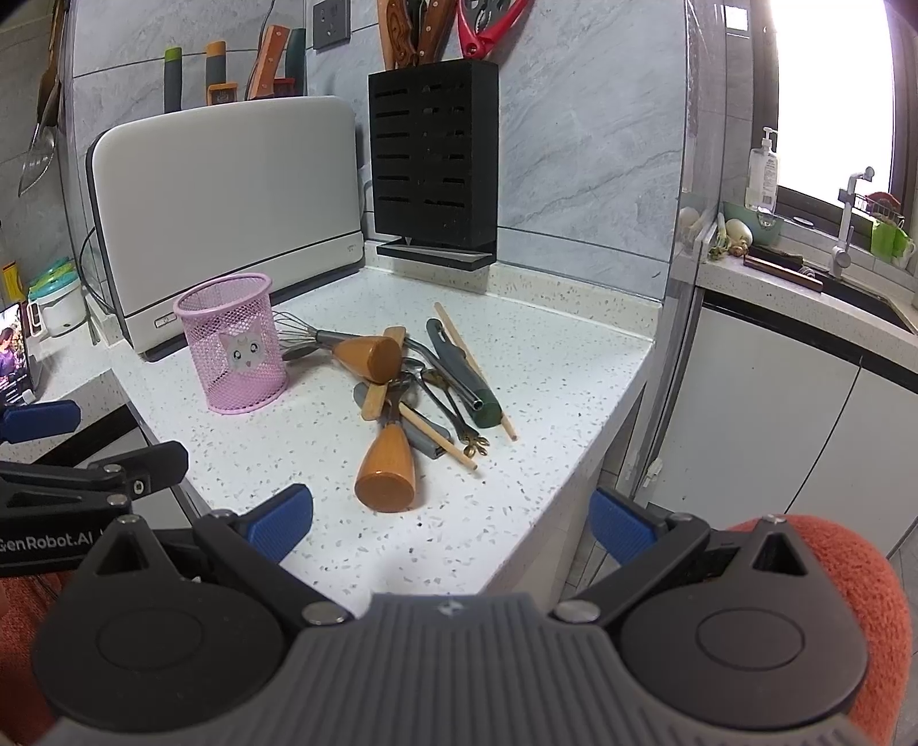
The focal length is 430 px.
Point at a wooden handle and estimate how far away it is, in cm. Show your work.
Location: (384, 485)
Endpoints: (360, 467), (413, 467)
Size in the image = 413 - 360 = 53 px
Physical size ~ 3.1 cm
Depth = focal length * physical size / size in the image = 430 * 3.1 / 53 = 25.2 cm
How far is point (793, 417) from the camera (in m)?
0.745
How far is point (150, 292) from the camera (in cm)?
38.2
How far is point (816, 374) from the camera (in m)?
0.672
